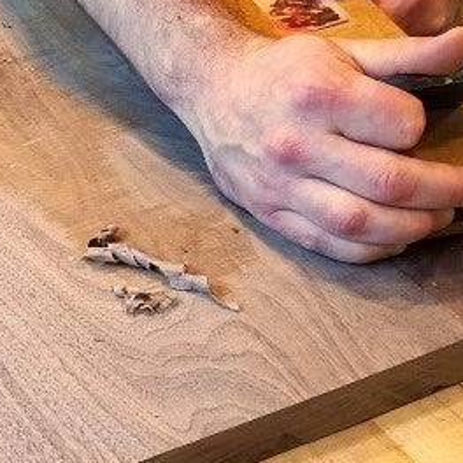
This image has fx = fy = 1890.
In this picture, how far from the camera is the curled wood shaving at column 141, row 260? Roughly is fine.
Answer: Approximately 30 inches.
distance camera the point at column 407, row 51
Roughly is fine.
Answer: Approximately 30 inches.
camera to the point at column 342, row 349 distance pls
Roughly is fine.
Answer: Approximately 29 inches.
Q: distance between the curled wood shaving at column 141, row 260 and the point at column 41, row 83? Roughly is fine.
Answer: Approximately 6 inches.
